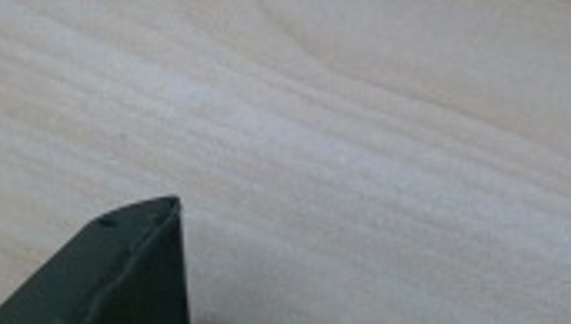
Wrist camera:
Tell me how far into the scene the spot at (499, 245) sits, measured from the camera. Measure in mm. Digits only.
110
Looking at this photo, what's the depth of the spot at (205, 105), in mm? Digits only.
131
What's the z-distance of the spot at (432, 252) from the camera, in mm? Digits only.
111
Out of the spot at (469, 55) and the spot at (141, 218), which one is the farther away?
spot at (469, 55)
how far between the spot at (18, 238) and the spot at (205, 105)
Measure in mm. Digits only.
37
